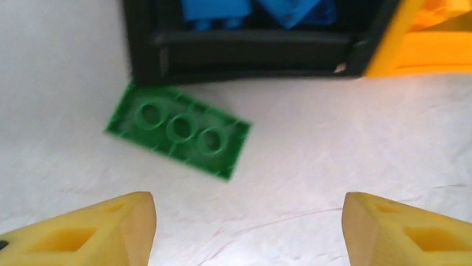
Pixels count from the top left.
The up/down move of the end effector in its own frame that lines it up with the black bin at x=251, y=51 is 2.6 centimeters up.
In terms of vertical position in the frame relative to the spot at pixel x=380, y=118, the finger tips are further down.
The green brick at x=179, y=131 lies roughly 7.1 centimeters from the fingertips.
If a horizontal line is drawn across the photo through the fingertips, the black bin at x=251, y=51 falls above it.
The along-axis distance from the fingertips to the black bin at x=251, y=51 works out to 7.1 centimeters.
